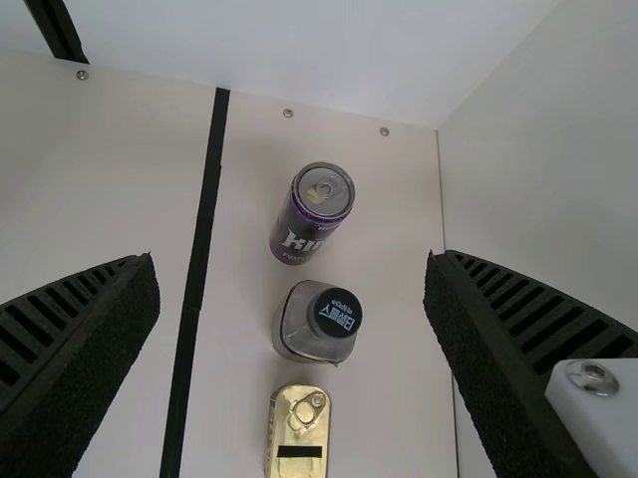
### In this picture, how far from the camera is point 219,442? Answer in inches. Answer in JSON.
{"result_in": 15.4}

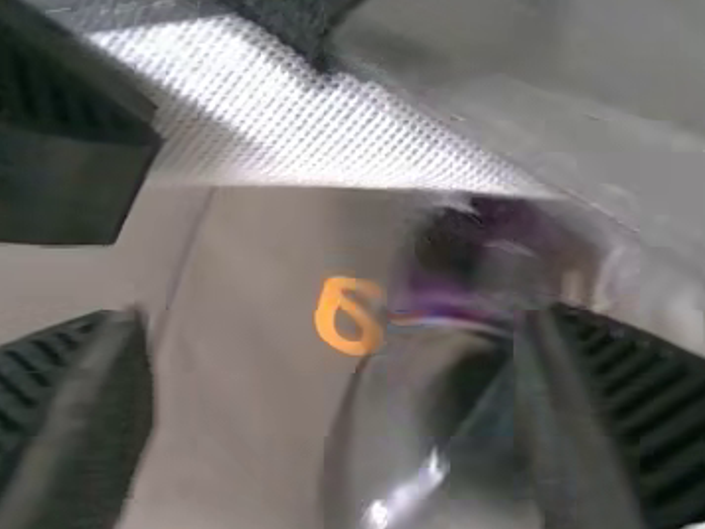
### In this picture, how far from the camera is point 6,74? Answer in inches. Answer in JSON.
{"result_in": 4.1}

